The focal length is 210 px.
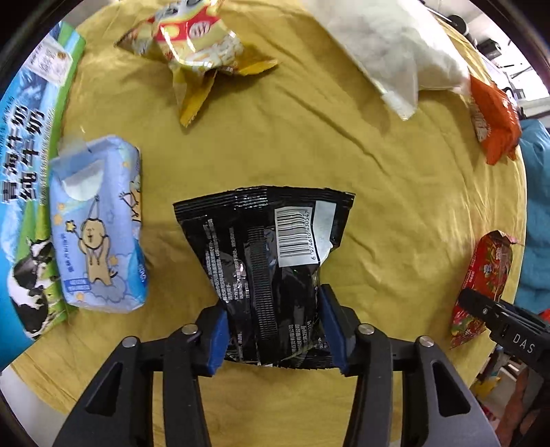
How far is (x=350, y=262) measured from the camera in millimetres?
122

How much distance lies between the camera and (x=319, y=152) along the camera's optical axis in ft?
0.415

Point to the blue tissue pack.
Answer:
(100, 227)

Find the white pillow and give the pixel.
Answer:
(395, 45)

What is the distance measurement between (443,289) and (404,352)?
94mm

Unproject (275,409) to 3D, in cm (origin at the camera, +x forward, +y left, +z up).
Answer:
(11.7, 0.1, -13.1)

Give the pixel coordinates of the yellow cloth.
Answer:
(395, 172)

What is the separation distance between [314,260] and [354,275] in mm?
39

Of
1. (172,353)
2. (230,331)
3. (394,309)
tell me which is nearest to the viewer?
(172,353)

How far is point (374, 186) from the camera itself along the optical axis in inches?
4.91

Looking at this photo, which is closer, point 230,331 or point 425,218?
point 230,331

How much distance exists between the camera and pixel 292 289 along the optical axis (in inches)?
3.90

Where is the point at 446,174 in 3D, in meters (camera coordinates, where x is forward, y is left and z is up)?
(0.118, -0.129, 0.045)

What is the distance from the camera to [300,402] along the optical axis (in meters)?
0.117

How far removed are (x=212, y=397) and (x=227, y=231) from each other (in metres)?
0.118

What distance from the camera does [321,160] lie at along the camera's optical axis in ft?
0.415

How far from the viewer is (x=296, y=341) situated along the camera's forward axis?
100 mm

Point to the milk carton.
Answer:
[28, 179]

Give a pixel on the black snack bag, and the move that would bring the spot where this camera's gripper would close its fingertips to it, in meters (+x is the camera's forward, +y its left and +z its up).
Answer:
[268, 261], offset (-0.032, 0.004, 0.022)

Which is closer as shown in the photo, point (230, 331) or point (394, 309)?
point (230, 331)

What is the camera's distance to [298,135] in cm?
12.5

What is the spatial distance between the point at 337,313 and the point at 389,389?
0.147 feet
